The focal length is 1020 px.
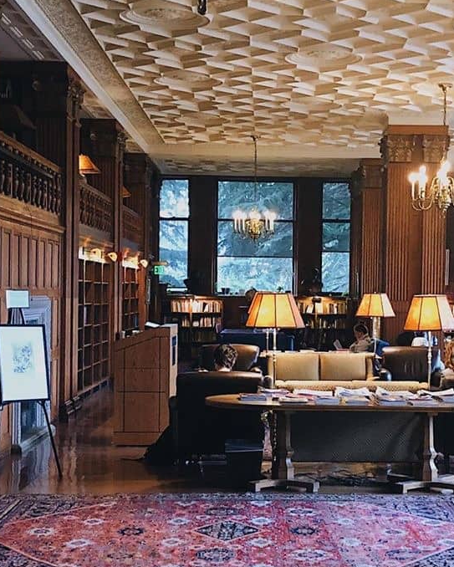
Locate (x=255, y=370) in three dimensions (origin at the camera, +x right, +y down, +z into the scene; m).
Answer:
(0.30, 0.92, 11.06)

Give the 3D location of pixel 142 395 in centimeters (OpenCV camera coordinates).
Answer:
(-85, 111, 1038)

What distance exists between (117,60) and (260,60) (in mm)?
1731

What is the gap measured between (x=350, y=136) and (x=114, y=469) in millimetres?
10805

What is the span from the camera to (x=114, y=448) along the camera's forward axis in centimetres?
1022

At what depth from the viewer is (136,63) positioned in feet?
40.3

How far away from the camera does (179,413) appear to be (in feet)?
30.1

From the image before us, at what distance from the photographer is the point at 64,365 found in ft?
41.6

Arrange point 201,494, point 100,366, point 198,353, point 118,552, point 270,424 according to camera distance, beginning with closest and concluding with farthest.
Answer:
1. point 118,552
2. point 201,494
3. point 270,424
4. point 100,366
5. point 198,353

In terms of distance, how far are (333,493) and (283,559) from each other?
216 cm

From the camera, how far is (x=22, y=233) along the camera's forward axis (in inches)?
410

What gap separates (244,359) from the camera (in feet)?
36.6

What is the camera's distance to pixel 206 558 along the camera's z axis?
6.20m

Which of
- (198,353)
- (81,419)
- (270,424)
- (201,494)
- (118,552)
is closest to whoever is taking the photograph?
(118,552)

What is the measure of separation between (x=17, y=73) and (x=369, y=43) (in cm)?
418

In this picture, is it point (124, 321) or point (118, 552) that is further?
point (124, 321)

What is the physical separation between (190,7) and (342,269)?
15.4 m

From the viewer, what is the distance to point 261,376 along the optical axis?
361 inches

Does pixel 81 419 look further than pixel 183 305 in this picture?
No

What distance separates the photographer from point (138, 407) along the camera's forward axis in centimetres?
1038

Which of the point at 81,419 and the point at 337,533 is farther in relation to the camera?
the point at 81,419

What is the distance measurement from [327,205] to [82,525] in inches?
719

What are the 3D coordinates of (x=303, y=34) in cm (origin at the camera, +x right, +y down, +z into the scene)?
(83, -267, 1078)
